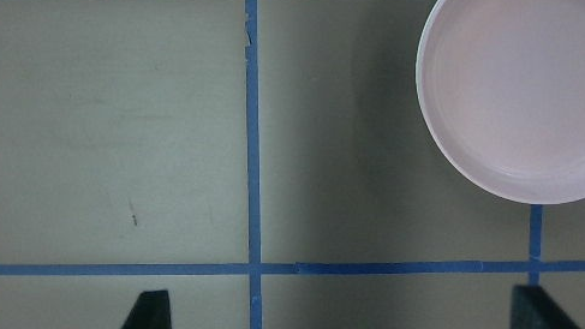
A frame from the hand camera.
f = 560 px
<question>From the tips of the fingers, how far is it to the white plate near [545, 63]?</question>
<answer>36.2 cm</answer>
